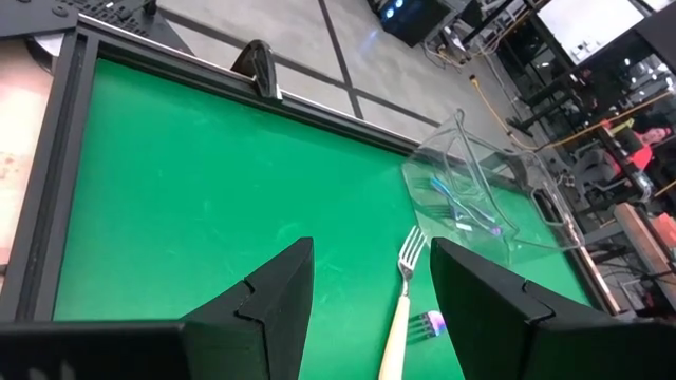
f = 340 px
Counting only the direction the gripper points, the tan-handled fork at (x=409, y=253) is ahead of the jaw tips by 24 centimetres.
For pointing at the tan-handled fork at (x=409, y=253), the required shift in the wrist image is down.
Measured against the claw, the tan-handled fork at (x=409, y=253) lies right.
